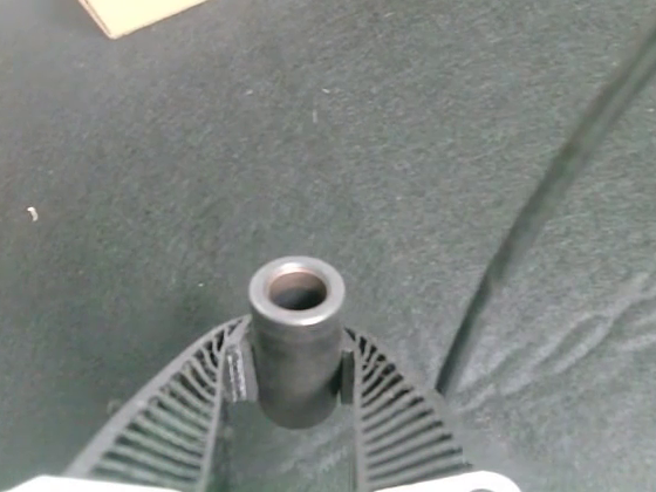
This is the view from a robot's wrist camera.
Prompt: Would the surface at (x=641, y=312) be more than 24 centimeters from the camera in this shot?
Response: No.

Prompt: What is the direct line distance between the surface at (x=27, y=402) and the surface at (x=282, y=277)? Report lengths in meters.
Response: I'd say 0.128 meters.

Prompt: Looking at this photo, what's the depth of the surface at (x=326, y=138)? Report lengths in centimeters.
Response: Depth: 19.9 centimeters.

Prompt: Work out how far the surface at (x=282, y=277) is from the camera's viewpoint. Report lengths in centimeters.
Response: 11.4 centimeters, roughly.

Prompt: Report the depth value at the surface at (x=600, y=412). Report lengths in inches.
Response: The camera is 6.1 inches from the surface at (x=600, y=412).

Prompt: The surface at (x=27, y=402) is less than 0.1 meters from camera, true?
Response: No.

